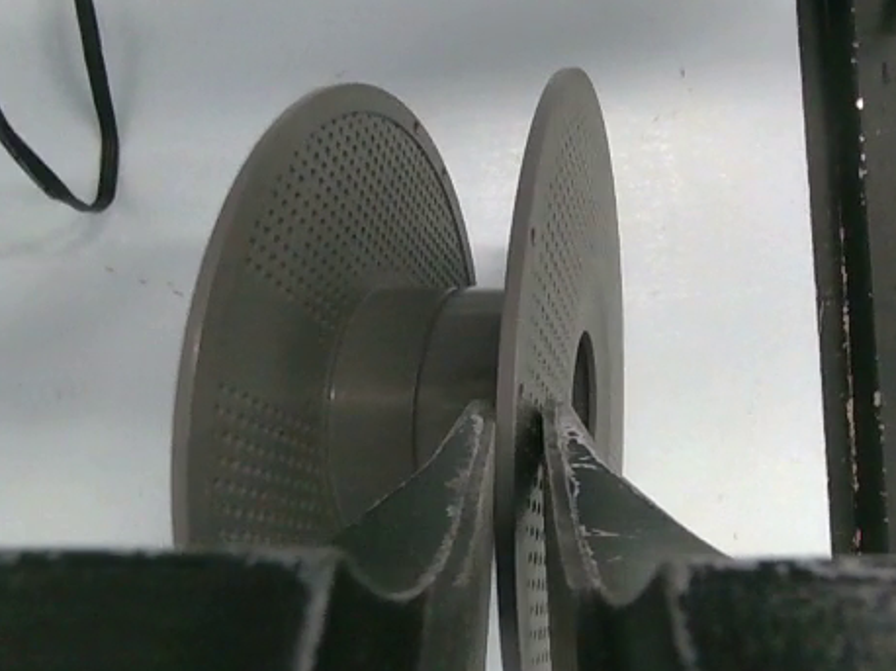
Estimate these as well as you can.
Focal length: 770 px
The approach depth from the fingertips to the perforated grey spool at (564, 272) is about 36 mm.
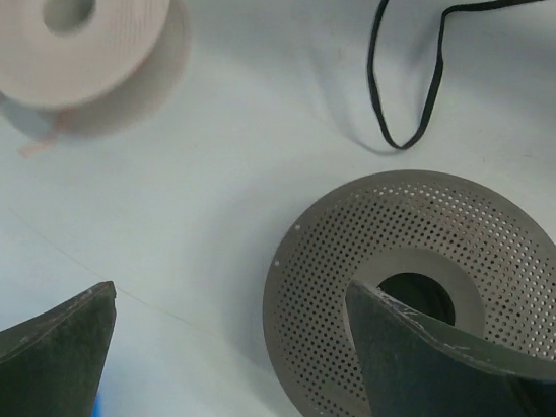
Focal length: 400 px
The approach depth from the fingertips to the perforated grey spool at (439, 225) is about 97 mm.
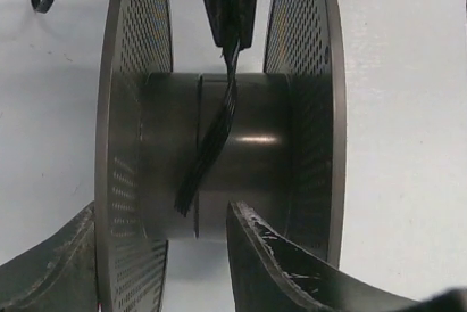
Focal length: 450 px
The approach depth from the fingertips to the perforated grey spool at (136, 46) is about 58 mm.
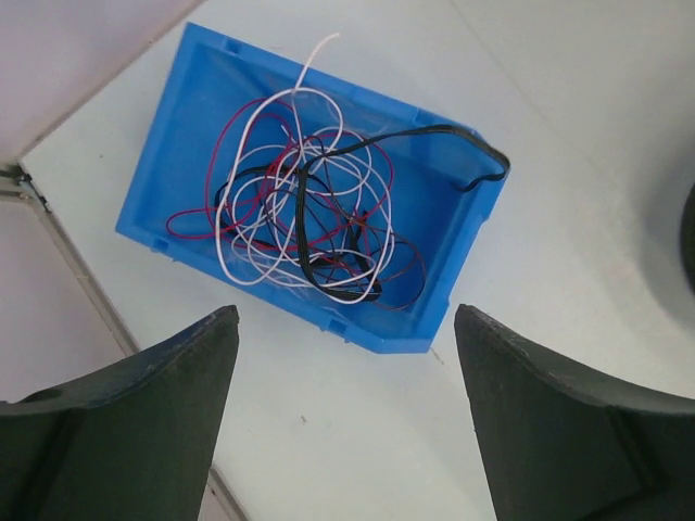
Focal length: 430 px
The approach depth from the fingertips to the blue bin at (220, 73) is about 227 mm.
